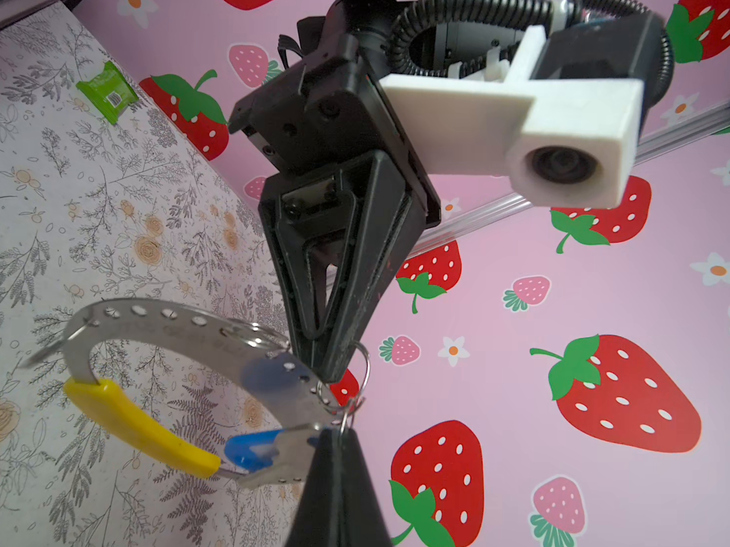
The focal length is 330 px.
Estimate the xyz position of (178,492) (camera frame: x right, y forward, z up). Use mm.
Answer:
(-202, 351, -221)

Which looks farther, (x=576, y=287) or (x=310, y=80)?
(x=576, y=287)

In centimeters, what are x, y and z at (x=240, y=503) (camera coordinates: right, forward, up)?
(-16.1, 42.3, -27.4)

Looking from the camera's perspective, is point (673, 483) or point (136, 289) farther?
point (673, 483)

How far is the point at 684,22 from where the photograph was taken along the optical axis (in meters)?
0.615

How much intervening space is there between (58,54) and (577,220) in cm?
94.5

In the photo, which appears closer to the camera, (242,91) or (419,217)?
(419,217)

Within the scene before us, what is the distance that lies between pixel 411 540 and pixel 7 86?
794 mm

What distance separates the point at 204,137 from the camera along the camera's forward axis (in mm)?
630

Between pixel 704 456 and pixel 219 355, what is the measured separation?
0.686 metres

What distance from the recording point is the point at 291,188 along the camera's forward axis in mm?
143

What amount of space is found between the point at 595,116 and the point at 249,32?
0.594 m

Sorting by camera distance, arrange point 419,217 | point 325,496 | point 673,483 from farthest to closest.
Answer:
point 673,483
point 419,217
point 325,496

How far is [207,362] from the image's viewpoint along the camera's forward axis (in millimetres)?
100

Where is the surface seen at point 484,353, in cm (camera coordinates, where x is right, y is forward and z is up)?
(23.7, 69.9, -15.0)

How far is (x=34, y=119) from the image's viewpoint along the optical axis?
32.4 centimetres

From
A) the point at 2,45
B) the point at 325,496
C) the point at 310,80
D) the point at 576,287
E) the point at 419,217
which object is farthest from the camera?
the point at 576,287

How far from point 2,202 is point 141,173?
18.0 cm

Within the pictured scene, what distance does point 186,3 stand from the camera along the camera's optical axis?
18.89 inches

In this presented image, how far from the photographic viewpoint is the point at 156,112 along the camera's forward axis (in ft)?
1.678

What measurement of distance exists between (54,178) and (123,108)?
0.170 metres

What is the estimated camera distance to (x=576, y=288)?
0.695 metres

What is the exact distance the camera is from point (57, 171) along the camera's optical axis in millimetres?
331
